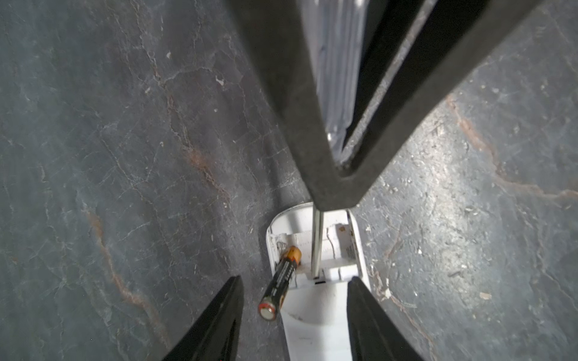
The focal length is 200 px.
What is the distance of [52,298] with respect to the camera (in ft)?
0.548

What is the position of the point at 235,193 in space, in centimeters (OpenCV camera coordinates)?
(-4.1, 1.3, 14.4)

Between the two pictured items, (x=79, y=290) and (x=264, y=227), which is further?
(x=79, y=290)

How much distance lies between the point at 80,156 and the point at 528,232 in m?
0.317

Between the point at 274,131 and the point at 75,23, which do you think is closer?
the point at 274,131

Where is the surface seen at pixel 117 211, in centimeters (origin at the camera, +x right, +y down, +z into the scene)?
(-13.8, 2.7, 15.9)

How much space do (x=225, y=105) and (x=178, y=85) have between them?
0.041 metres

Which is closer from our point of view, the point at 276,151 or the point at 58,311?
the point at 276,151

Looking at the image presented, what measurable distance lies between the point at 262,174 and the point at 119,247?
0.128 metres

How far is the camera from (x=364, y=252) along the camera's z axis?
13.1cm

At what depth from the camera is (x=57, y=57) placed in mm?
169

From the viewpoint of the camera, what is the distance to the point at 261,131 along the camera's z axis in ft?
0.465

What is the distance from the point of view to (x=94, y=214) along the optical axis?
0.162 m

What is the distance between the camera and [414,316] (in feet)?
0.413

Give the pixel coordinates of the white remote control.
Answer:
(315,312)

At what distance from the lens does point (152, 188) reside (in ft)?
0.506

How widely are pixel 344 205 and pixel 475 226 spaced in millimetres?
109

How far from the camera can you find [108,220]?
16.0cm
